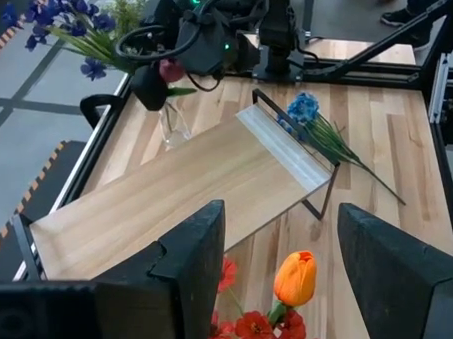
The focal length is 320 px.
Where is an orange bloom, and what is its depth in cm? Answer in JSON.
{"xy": [296, 276], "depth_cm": 25.4}
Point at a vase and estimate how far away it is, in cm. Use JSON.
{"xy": [176, 133], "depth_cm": 73.6}
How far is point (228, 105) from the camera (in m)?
0.788
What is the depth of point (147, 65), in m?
0.439
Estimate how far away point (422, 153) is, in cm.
69.4
